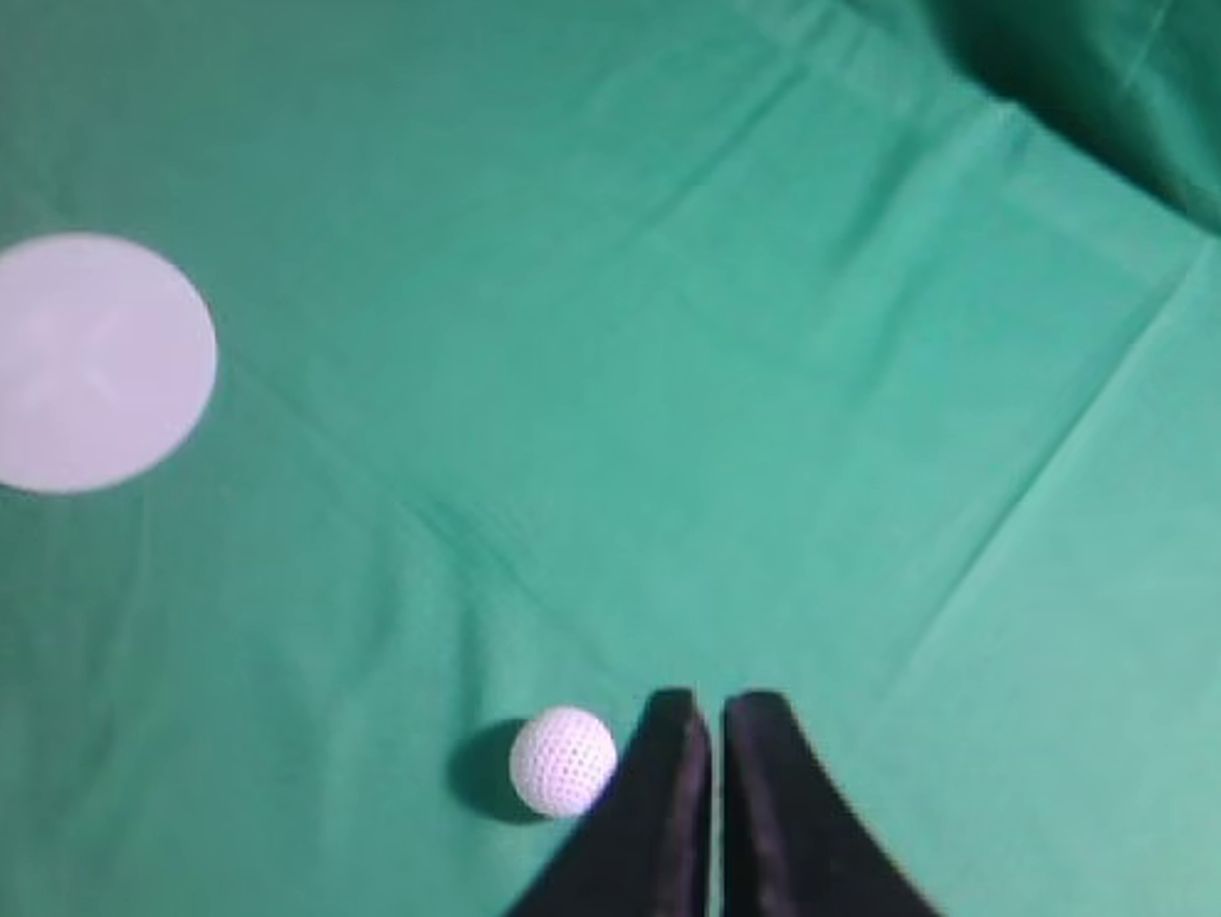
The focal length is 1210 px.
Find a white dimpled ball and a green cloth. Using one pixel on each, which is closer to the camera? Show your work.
White dimpled ball: pixel (567, 757), depth ≈ 44.9 cm
Green cloth: pixel (675, 337), depth ≈ 57.2 cm
Comparison: 44.9 < 57.2
Answer: white dimpled ball
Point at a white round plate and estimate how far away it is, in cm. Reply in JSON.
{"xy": [72, 349], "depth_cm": 54.1}
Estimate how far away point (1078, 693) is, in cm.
50.8
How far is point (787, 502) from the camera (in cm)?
53.9
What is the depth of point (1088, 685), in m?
0.510
